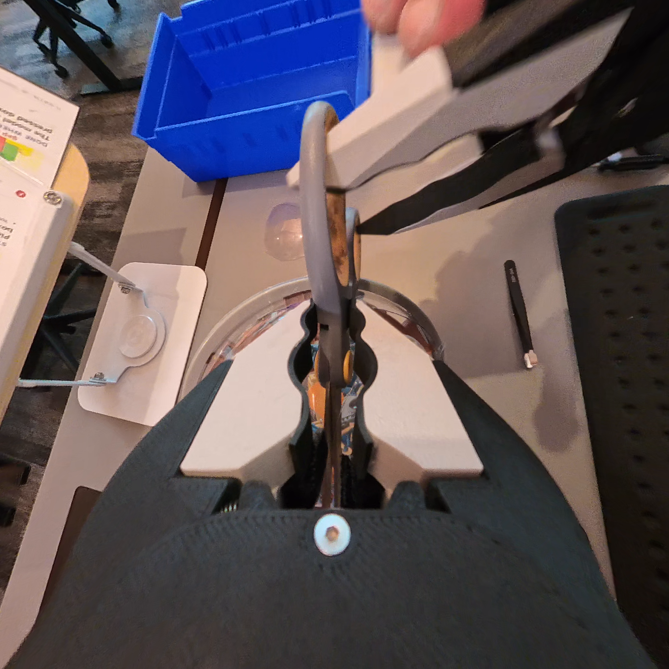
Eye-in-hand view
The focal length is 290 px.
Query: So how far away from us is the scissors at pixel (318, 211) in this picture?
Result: 10.2 centimeters
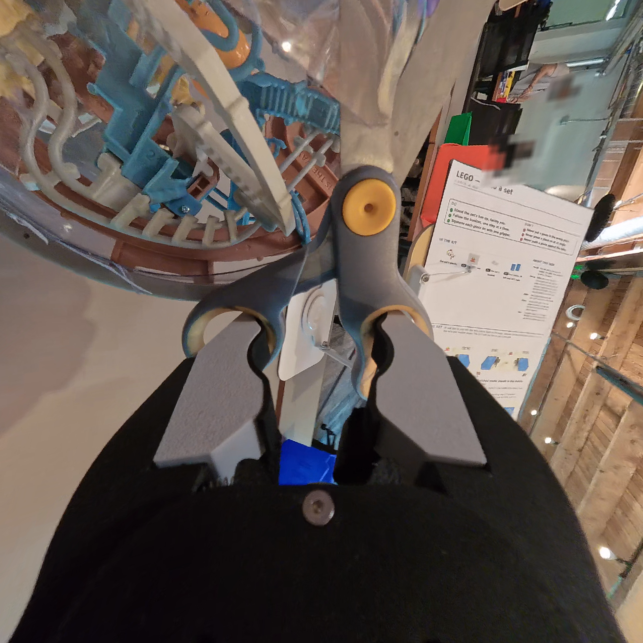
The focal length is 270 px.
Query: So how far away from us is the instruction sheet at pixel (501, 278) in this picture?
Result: 39.8 centimeters
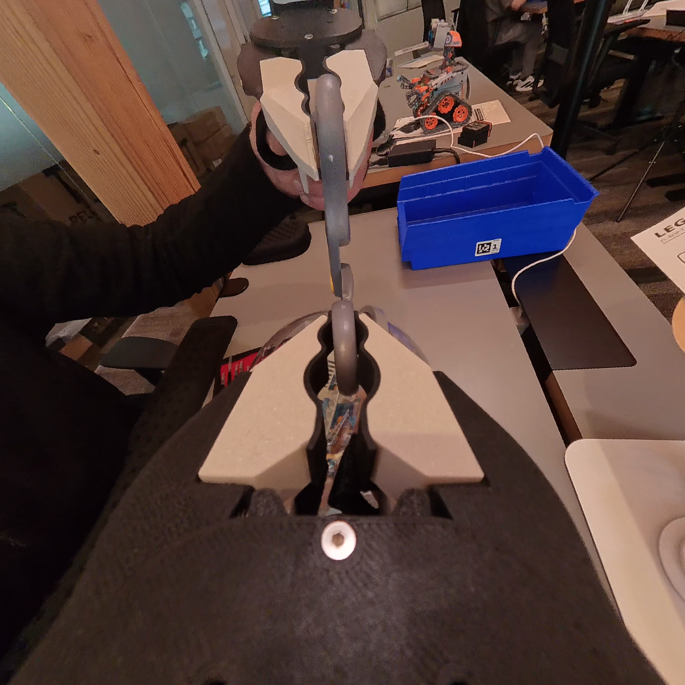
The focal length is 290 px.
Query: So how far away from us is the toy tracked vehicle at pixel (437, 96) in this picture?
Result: 74.6 centimeters
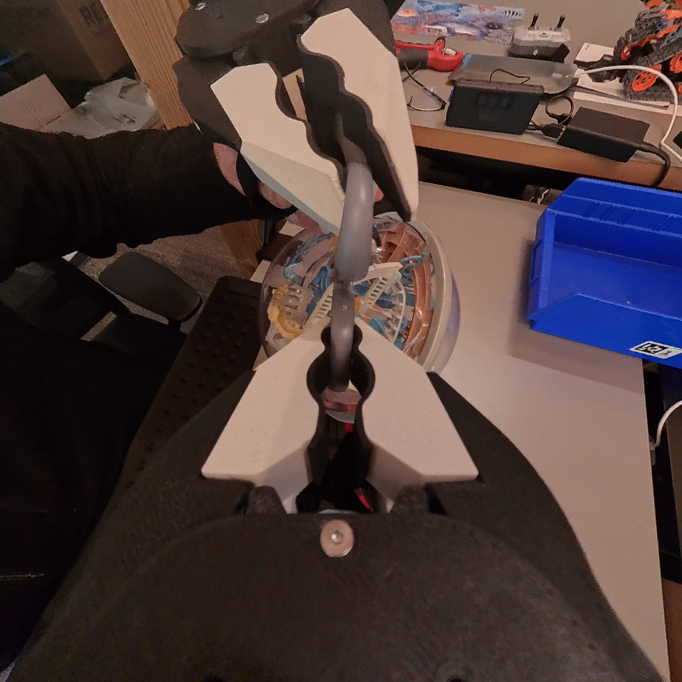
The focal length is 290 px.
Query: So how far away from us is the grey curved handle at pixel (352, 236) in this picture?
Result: 8.7 centimeters
